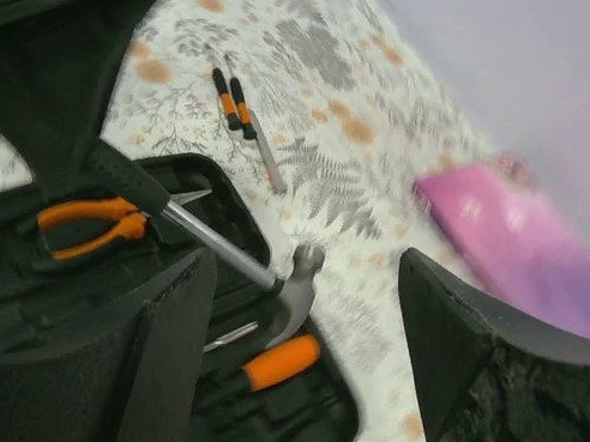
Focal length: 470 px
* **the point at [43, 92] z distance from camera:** 0.18 metres
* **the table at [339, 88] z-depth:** 0.65 metres
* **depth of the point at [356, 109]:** 0.64 metres
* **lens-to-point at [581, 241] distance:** 0.63 metres
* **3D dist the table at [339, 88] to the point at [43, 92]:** 0.51 metres
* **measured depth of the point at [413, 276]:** 0.13 metres
